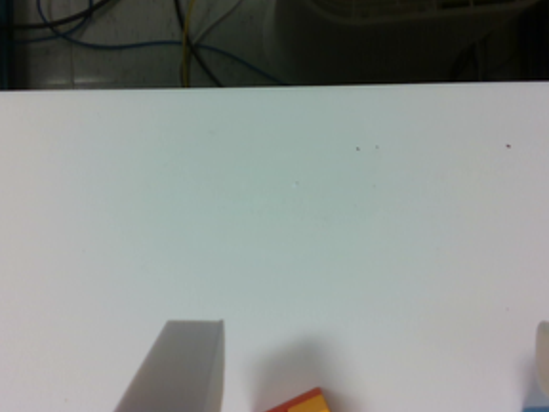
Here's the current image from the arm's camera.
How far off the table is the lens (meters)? ~0.313 m
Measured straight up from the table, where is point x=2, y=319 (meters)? ~0.000 m
